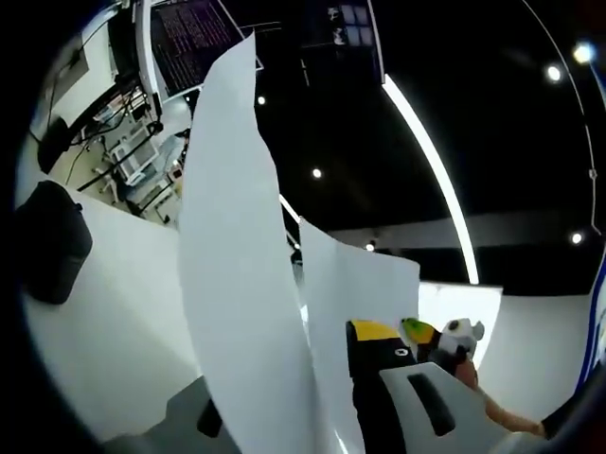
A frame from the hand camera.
(1) Verify: the surface at (434, 134) has smaller depth from the camera than the surface at (425, 242).
A) No
B) Yes
Solution: B
(2) What's the z-distance of the surface at (460, 192) from the camera?
A) 0.99m
B) 1.89m
Solution: B
(3) Along the viewing direction, how far away is the surface at (443, 343)?
A) 0.21m
B) 0.37m
Solution: A
(4) Do you think the surface at (393, 87) or the surface at (486, 272) is closer to the camera?
A) the surface at (486, 272)
B) the surface at (393, 87)
Solution: B
(5) How far into the scene is the surface at (437, 336), counting from the camera?
A) 0.78m
B) 0.21m
C) 0.41m
Solution: B
(6) Estimate the real-world distance between the surface at (393, 87) and the surface at (437, 336).
A) 1.76m
B) 3.46m
Solution: A
(7) How far apart are the surface at (434, 134) and the surface at (460, 192) in real space, point to point?
A) 1.22m
B) 0.73m
C) 0.44m
Solution: B
